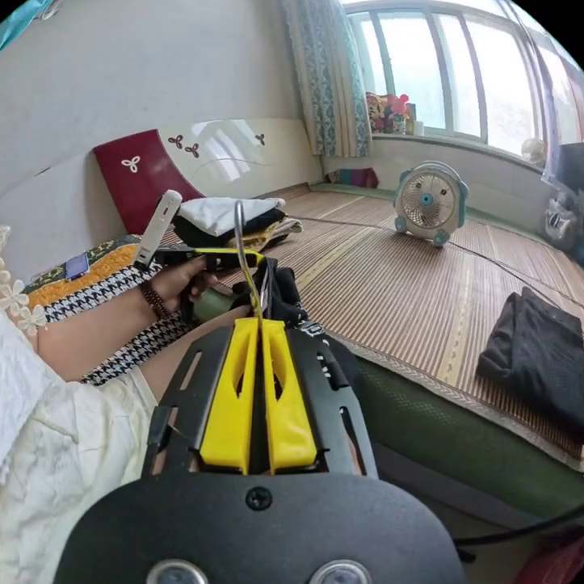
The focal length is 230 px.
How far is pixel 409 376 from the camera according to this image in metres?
0.397

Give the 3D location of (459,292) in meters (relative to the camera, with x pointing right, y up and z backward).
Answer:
(0.521, 0.018, -0.606)

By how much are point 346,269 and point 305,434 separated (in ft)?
2.389

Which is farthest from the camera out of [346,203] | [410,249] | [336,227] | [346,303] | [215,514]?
[346,203]

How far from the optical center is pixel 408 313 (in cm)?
55.0

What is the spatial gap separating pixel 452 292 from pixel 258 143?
1641 mm

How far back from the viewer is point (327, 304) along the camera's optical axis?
24.25 inches

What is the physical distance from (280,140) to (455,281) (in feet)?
5.718

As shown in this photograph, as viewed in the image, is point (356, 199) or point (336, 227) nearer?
point (336, 227)

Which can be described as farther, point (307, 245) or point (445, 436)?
point (307, 245)

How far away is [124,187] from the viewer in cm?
91.8

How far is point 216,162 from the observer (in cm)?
131.3

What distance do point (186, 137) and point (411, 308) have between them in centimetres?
148.0

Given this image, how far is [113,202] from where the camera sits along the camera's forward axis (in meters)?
0.918

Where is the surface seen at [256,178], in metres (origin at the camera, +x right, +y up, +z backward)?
(-0.246, 0.848, -1.583)

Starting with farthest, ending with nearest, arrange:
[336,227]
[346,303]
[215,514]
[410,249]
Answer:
[336,227]
[410,249]
[346,303]
[215,514]

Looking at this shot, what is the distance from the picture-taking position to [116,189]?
887 mm

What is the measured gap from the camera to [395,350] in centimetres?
45.5

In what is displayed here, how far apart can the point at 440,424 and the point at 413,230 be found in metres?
0.845

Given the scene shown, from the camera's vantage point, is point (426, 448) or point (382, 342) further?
point (382, 342)

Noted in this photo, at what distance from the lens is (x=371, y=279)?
2.267ft

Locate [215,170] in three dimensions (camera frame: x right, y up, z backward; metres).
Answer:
(-0.470, 0.802, -1.313)

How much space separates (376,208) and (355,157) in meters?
0.924
